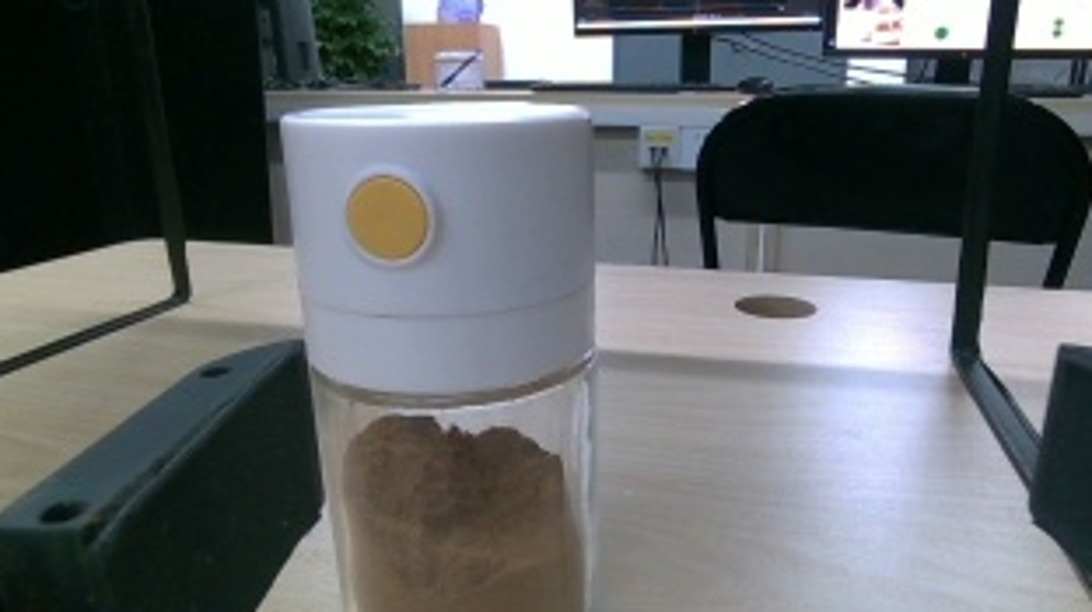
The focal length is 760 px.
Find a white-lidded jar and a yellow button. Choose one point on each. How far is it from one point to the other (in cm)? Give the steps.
White-lidded jar: pixel (442, 190), depth ≈ 12.6 cm
Yellow button: pixel (386, 208), depth ≈ 12.6 cm
Gap across the image ≈ 1.0 cm
Depth gap = 12.6 − 12.6 = 0.0 cm
Straight-line distance = √(gap across the image² + depth gap²) = √(1.0² + 0.0²) = 1.0 cm
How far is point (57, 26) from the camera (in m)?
1.38
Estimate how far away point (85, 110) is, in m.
1.41
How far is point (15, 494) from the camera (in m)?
0.26
